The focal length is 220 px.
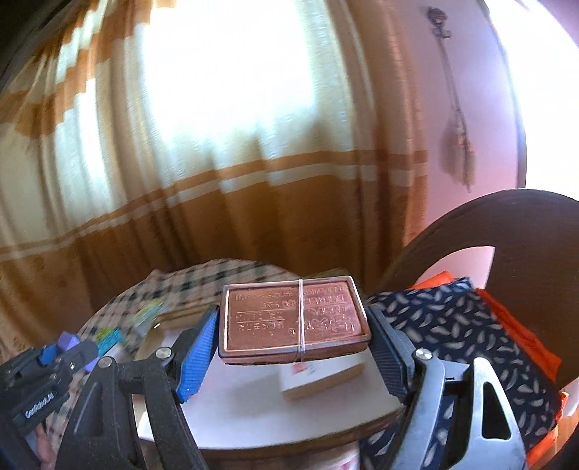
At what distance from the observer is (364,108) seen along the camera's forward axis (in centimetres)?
35.9

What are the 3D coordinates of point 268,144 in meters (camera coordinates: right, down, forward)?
(-0.053, -0.244, 0.476)

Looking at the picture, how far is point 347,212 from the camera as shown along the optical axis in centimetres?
51.9

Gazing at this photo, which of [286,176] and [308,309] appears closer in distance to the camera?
[308,309]

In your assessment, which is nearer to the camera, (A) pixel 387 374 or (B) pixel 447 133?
(A) pixel 387 374

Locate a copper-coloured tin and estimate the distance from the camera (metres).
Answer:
(293,318), 0.104 metres

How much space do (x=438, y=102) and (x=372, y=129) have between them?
0.936 feet

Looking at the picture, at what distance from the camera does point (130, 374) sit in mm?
57

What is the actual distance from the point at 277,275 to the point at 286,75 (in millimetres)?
471

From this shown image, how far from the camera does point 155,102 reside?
0.468 m

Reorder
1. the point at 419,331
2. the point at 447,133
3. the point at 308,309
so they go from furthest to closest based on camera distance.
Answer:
the point at 447,133 → the point at 419,331 → the point at 308,309

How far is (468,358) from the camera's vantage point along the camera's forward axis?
8.71 inches

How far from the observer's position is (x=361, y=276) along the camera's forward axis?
567mm

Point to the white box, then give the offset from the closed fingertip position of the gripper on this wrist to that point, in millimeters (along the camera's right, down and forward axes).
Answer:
(322,376), offset (26, 77, 46)

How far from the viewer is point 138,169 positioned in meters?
0.584

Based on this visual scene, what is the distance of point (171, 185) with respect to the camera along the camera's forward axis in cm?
59.7

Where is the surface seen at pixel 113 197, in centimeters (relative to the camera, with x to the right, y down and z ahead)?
(-69.5, -20.1, 64.3)

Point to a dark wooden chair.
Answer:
[488,224]

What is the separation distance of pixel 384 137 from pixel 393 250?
251 mm

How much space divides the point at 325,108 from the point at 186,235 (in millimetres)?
560
